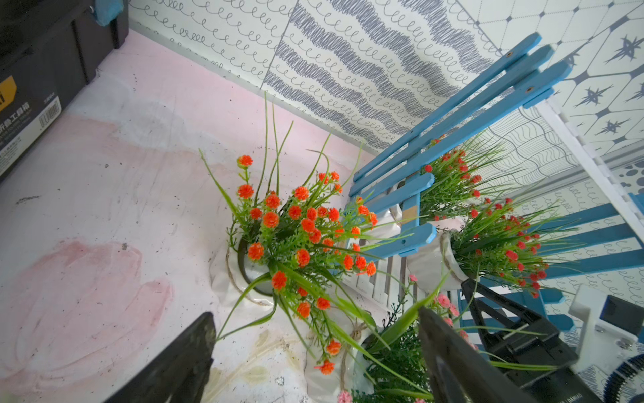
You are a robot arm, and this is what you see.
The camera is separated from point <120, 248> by 218mm.
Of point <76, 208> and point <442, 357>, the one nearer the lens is point <442, 357>.
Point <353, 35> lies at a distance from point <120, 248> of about 402mm.
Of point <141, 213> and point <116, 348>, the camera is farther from point <141, 213>.
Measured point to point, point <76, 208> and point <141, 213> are 49mm apart.
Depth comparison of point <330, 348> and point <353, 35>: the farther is point <353, 35>.
